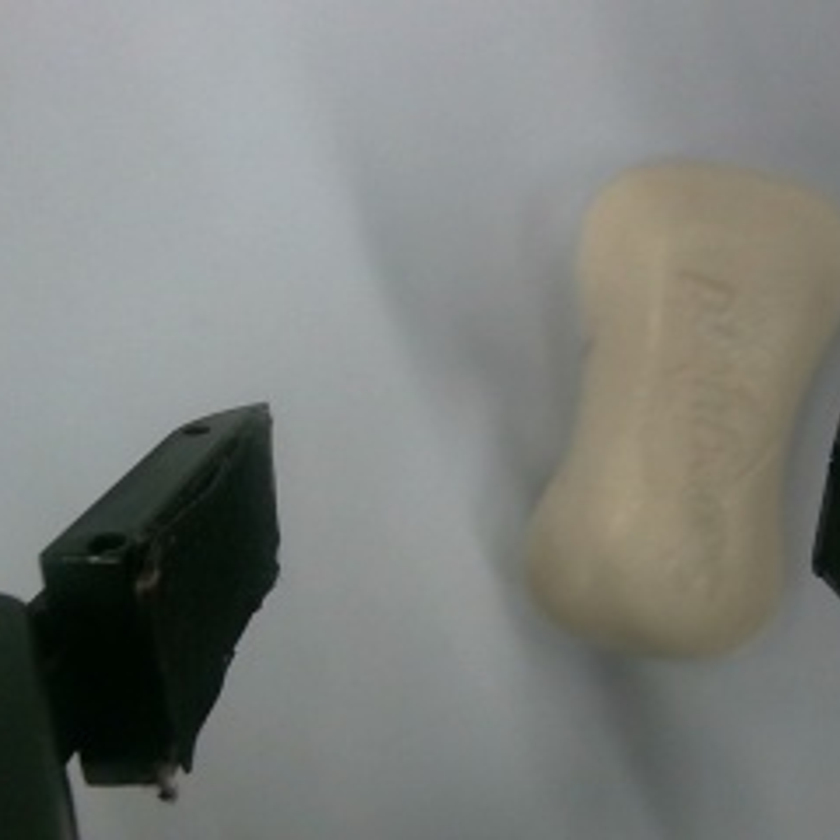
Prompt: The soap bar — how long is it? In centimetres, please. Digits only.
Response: 9.1

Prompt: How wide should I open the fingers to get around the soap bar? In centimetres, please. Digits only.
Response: 3.9

